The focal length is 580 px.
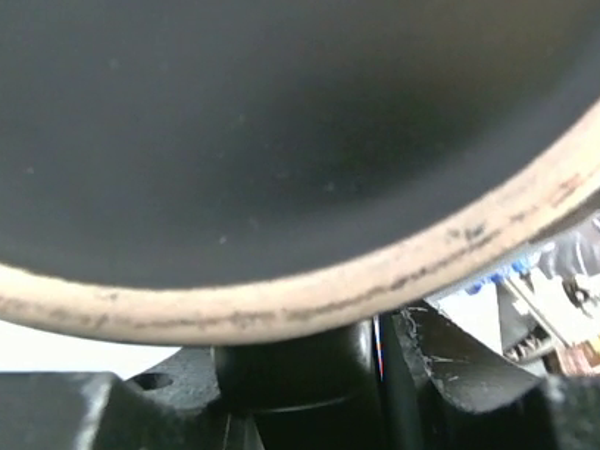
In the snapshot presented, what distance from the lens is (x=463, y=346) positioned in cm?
8.2

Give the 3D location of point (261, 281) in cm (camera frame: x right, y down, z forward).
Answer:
(-0.4, 0.7, 6.8)

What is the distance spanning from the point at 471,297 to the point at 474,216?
1265 millimetres

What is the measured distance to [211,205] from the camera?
0.226 feet

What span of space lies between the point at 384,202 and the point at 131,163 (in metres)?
0.03

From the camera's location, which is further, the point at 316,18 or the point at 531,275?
the point at 531,275

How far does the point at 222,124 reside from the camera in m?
0.07

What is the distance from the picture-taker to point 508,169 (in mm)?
66

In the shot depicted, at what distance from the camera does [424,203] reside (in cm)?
6.7

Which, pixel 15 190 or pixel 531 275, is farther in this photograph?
pixel 531 275

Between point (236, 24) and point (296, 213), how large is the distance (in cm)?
2.5

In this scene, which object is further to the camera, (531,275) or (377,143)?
(531,275)

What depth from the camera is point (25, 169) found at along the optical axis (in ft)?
0.23

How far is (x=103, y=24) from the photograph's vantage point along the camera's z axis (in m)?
0.07

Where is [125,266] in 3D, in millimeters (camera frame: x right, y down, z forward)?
(-21, 5, 70)

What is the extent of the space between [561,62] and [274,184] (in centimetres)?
3.7

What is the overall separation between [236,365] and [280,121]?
3.6cm

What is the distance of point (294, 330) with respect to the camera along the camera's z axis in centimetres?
6.7

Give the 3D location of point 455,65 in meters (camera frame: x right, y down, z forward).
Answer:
(0.019, -0.019, 0.068)

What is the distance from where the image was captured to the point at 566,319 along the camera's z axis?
1507 mm
